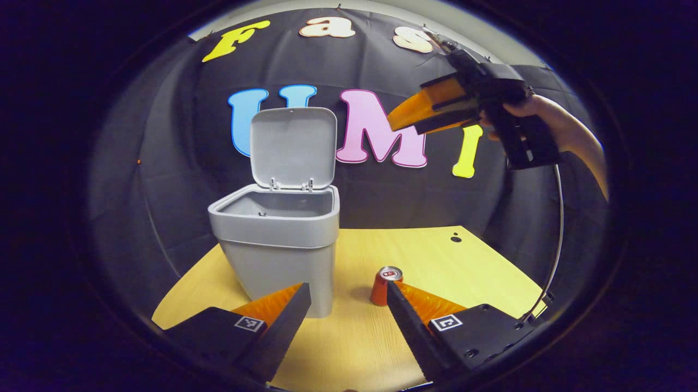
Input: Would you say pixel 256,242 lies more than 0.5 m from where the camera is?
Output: No.
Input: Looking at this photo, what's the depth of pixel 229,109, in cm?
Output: 43.5 cm.
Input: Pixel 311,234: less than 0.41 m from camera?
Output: Yes.
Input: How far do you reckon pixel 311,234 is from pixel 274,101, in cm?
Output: 54.5 cm.
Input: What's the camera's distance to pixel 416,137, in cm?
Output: 58.5 cm.
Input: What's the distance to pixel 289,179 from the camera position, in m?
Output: 0.380 m.
